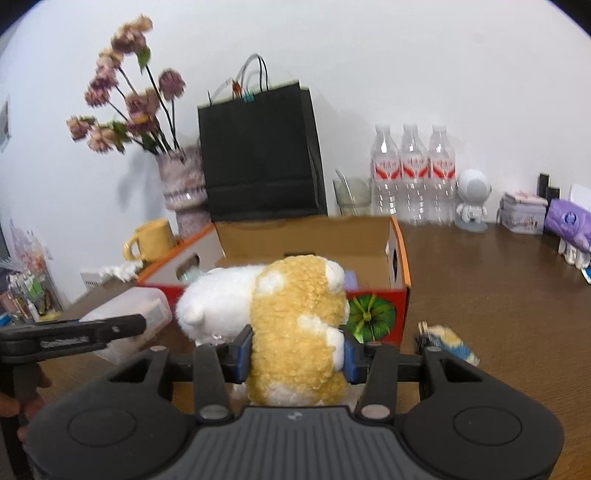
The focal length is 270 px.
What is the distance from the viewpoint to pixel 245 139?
528 millimetres

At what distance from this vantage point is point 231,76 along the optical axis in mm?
559

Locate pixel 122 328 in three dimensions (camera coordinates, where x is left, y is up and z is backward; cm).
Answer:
(13.3, -4.7, -17.6)

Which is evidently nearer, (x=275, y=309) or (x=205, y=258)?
(x=275, y=309)

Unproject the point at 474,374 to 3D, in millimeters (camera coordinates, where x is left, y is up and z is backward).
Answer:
(-55, -33, -67)

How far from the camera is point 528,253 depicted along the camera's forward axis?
387mm

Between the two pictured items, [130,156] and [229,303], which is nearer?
[229,303]

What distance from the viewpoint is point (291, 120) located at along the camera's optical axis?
479 millimetres

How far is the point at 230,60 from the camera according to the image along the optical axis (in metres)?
0.537

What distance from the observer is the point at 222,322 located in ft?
0.496

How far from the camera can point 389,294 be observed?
237 millimetres

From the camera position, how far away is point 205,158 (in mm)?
564

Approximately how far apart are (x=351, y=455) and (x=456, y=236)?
563 millimetres

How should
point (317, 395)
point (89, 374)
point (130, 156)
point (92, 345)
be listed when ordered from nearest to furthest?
point (317, 395)
point (92, 345)
point (89, 374)
point (130, 156)

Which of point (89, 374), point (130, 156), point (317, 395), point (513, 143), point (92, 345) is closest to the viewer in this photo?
point (317, 395)

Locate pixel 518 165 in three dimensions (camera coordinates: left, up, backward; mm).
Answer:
(-542, 245, -473)

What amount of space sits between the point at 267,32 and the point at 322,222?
1.670 feet

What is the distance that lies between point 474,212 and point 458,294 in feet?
0.999

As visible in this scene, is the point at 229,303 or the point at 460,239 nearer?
the point at 229,303

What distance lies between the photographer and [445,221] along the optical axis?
56.5 centimetres

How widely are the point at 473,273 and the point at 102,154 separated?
1141mm

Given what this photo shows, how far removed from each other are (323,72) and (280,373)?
0.637m

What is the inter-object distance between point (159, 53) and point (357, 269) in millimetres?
812
